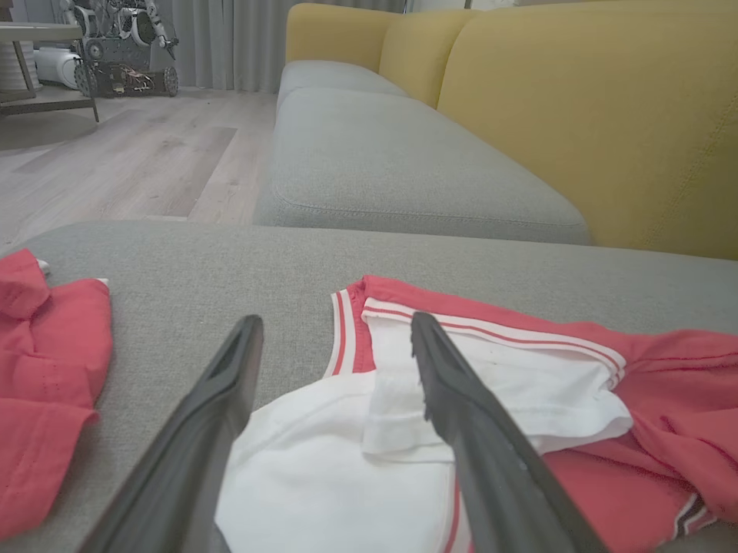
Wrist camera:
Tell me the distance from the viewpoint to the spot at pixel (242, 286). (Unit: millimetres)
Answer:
Around 285 mm.
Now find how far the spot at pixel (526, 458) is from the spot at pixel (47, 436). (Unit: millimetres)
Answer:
Around 180 mm.
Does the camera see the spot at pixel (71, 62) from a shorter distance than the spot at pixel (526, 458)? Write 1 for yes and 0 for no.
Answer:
0
